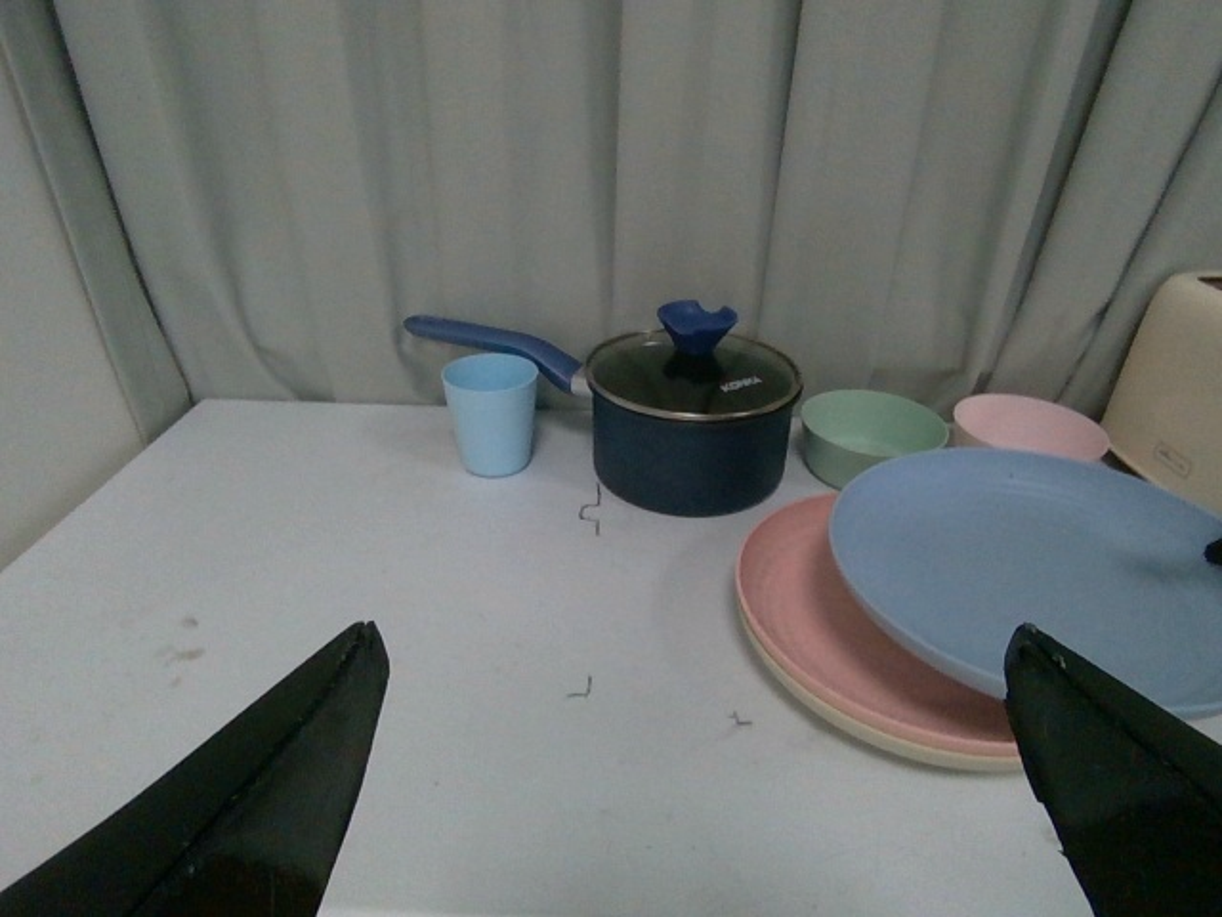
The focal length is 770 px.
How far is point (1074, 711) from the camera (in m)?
0.09
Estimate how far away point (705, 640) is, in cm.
46.0
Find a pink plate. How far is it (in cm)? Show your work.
Pixel: (825, 650)
Opposite edges: (757, 525), (951, 766)
Apparent span = sqrt((951 - 757)^2 + (766 - 525)^2) = 309 px
Actual span ≈ 18.3 cm
Depth = focal length * actual span / apparent span = 770 * 18.3 / 309 = 45.6 cm
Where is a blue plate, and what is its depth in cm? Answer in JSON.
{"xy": [961, 545], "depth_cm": 47.9}
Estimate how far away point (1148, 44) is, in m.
0.52
